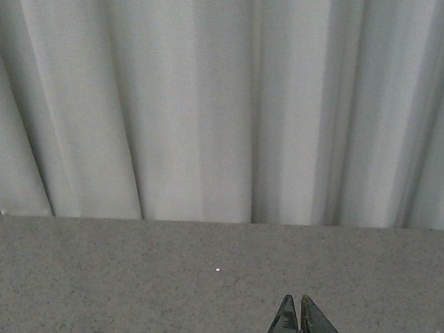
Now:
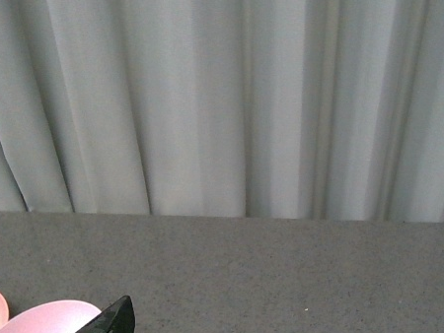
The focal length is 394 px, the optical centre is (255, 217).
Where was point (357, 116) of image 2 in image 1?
[384, 110]
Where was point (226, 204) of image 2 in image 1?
[229, 208]
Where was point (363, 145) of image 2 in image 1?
[389, 143]
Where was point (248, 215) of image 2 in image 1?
[254, 220]
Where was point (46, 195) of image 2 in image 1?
[21, 197]
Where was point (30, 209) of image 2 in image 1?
[2, 212]
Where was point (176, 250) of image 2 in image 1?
[173, 265]
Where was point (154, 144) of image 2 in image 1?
[146, 139]
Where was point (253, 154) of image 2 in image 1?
[261, 151]
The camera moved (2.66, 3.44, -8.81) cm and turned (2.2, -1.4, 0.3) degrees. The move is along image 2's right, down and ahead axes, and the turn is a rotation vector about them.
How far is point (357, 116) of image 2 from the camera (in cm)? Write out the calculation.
Match in image 1: (384, 110)
Lens distortion: small
Without the rotation = (384, 110) rotated by (-2.2, 1.4, -0.3) degrees = (393, 125)
Shift in x = 393 - 357 = 36 px
Pixels from centre = 393 - 255 = 138 px
Depth = (focal length * move right - pixels from centre * move ahead) / shift = (394 * 2.66 - 138 * (-8.81)) / 36 = (1048.04 - (-1215.78)) / 36 = 2263.82 / 36 = 62.9 cm
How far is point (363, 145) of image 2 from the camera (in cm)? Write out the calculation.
Match in image 1: (389, 143)
Lens distortion: small
Without the rotation = (389, 143) rotated by (-2.2, 1.4, -0.3) degrees = (399, 157)
Shift in x = 399 - 363 = 36 px
Pixels from centre = 399 - 255 = 144 px
Depth = (focal length * move right - pixels from centre * move ahead) / shift = (394 * 2.66 - 144 * (-8.81)) / 36 = (1048.04 - (-1268.64)) / 36 = 2316.68 / 36 = 64.4 cm
